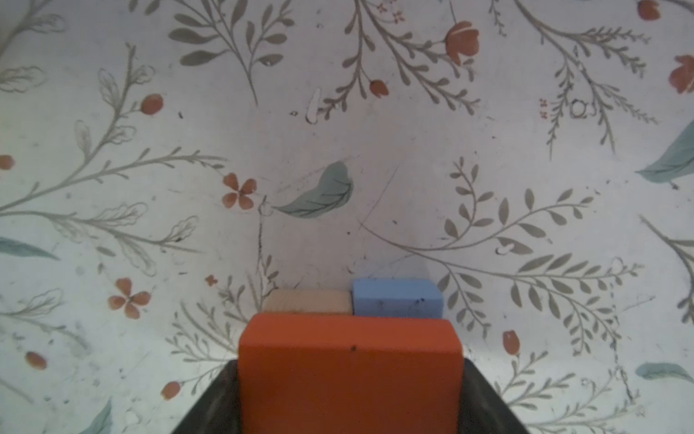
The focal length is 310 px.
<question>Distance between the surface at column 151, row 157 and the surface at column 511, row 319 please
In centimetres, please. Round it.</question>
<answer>roughly 14 centimetres</answer>
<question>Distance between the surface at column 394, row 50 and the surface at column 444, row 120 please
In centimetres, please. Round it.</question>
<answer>roughly 3 centimetres</answer>
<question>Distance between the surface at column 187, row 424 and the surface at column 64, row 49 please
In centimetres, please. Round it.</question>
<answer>roughly 11 centimetres</answer>
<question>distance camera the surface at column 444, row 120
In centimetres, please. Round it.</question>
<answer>Maybe 10 centimetres.</answer>
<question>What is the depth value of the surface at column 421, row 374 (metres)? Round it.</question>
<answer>It's roughly 0.09 metres from the lens.</answer>
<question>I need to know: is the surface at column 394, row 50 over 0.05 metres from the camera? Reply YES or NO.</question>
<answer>YES</answer>
